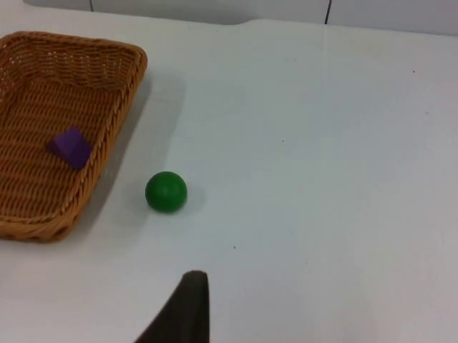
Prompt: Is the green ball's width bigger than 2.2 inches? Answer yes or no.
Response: no

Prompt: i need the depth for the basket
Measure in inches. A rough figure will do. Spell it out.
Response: twenty-four inches

